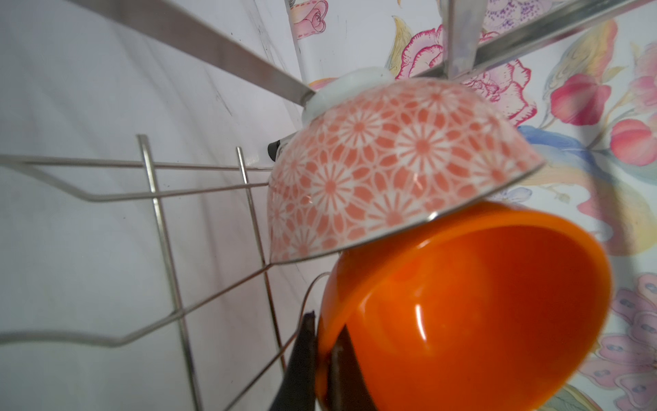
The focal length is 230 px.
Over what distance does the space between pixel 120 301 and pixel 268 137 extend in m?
0.142

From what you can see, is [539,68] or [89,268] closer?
[89,268]

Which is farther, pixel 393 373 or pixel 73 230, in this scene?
pixel 393 373

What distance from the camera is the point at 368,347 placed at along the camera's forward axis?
0.117 metres

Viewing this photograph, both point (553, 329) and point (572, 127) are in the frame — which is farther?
point (572, 127)

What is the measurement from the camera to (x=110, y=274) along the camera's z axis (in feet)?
0.314

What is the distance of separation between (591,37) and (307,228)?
0.319 m

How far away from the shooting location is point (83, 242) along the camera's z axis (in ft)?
0.298

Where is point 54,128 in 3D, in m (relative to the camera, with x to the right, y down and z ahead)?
(-0.105, -0.025, 0.090)

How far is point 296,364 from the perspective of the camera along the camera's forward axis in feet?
0.234

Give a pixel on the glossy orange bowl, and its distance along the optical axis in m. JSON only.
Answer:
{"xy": [480, 302], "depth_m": 0.120}

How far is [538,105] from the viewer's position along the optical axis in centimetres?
22.8

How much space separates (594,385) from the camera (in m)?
0.228

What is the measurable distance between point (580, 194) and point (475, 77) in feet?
0.482

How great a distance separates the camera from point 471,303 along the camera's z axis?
0.122 metres

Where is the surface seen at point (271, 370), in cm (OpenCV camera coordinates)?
(-3.4, 10.9, 15.5)

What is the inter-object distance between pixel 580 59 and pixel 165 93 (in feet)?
1.131

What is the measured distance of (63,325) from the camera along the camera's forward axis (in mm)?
82
